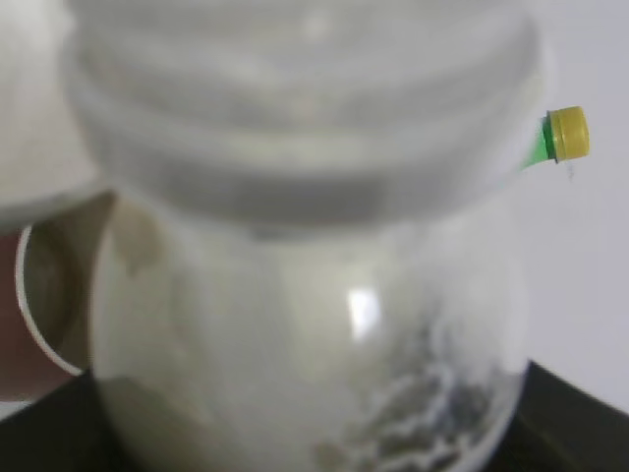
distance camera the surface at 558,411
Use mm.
66 mm

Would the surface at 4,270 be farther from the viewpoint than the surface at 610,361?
no

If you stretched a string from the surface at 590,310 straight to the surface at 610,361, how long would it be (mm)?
33 mm

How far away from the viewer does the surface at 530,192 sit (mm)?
349 mm

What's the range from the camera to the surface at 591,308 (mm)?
319 mm

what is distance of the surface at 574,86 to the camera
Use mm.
346 mm

